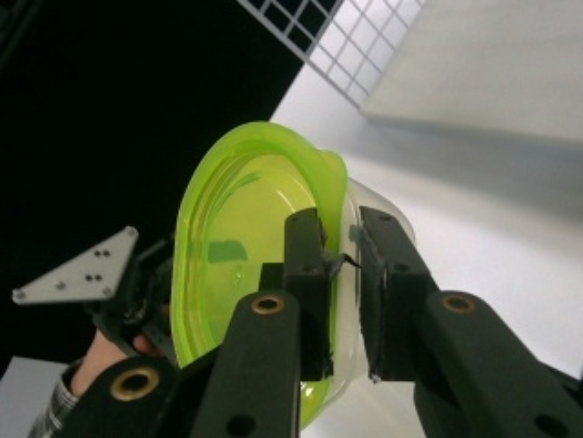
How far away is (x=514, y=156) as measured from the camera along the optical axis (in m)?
0.248

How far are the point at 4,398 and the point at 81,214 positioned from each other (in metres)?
0.621

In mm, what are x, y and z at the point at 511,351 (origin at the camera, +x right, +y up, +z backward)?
(34, -21, -60)

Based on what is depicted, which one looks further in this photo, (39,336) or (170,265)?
(39,336)

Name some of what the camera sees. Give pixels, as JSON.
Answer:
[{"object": "round green container", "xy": [235, 247]}]

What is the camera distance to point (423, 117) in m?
0.306

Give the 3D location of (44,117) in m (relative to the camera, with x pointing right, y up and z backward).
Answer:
(-0.607, 0.249, -0.986)

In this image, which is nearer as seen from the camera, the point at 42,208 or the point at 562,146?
the point at 562,146

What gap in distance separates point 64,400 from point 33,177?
0.814m

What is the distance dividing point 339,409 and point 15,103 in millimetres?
1048

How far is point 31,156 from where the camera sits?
100.1 centimetres

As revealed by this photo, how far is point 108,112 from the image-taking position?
3.426ft

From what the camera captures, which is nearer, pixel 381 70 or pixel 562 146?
pixel 562 146

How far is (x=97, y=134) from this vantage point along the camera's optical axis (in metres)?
1.051

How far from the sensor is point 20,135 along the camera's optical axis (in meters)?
0.977

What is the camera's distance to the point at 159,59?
3.441 feet

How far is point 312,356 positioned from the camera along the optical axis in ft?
0.280

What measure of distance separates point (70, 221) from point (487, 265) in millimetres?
1125
